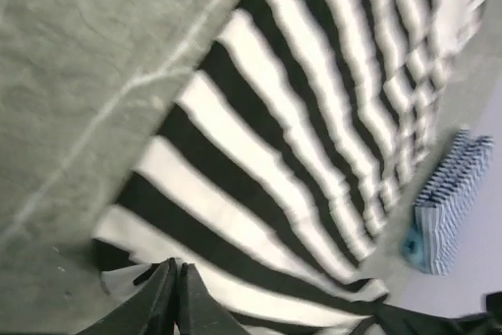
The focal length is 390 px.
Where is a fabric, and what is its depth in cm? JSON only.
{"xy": [445, 199], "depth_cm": 56.9}
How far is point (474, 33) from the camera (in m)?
0.51
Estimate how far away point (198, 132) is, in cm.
20.3
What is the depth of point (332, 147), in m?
0.31
